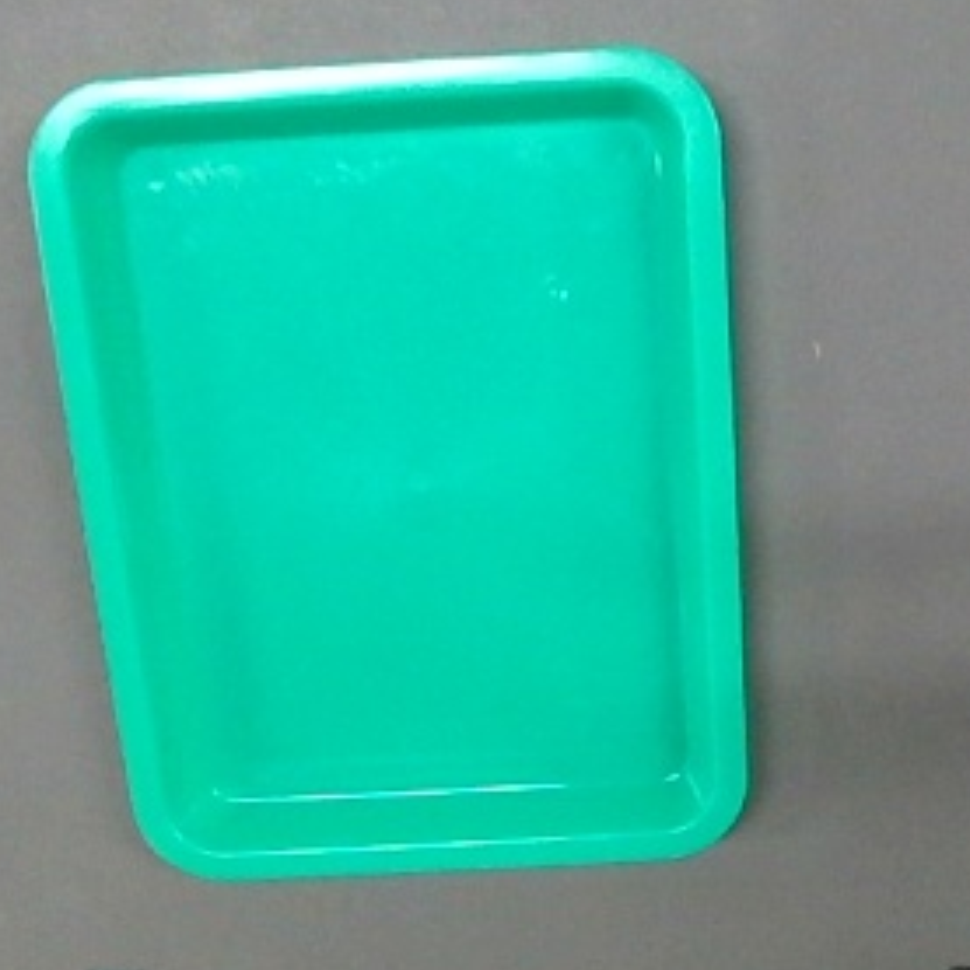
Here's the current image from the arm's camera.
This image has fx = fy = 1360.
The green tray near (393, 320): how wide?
26.2 centimetres, roughly.

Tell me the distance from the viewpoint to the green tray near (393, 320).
Estimated at 55.3 centimetres.

